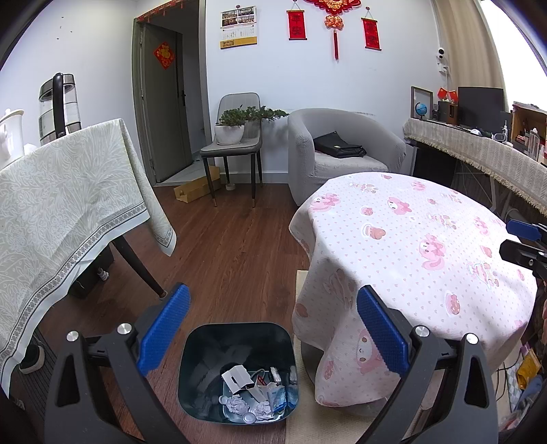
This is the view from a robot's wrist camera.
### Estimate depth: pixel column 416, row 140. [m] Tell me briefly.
Along the camera's viewing axis, pixel column 416, row 140 is 1.281 m out.

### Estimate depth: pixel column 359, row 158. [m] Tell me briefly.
Along the camera's viewing axis, pixel column 359, row 158 is 1.199 m out.

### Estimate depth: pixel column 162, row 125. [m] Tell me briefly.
Along the camera's viewing axis, pixel column 162, row 125 is 2.023 m out.

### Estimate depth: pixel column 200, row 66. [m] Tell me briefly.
Along the camera's viewing axis, pixel column 200, row 66 is 1.358 m out.

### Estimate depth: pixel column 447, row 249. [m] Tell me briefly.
Along the camera's viewing axis, pixel column 447, row 249 is 0.218 m out.

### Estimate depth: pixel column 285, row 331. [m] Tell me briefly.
Along the camera's viewing axis, pixel column 285, row 331 is 0.393 m out.

